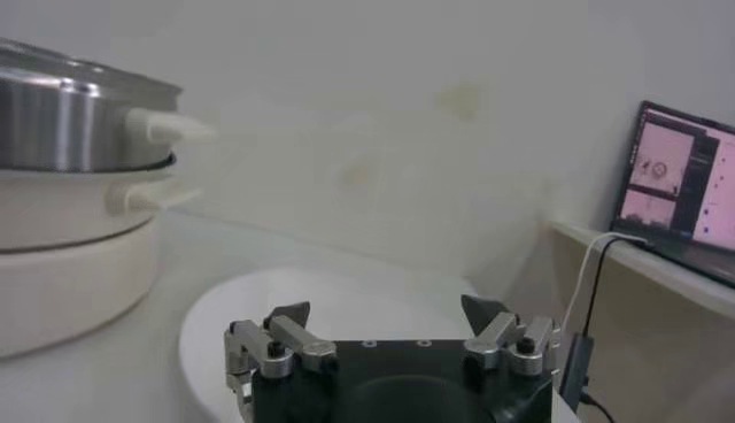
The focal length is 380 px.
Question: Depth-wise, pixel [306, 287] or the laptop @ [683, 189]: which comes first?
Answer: Pixel [306, 287]

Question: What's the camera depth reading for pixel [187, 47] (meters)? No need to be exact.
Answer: Approx. 0.62 metres

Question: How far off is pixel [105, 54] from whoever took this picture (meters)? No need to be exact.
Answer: Approx. 0.60 metres

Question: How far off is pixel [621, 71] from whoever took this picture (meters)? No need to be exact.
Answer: Approx. 0.70 metres

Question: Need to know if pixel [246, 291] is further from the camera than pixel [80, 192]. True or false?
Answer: True

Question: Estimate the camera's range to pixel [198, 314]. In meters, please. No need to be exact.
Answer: Approx. 0.36 metres

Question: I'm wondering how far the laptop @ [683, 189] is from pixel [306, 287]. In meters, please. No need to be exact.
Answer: Approx. 0.74 metres

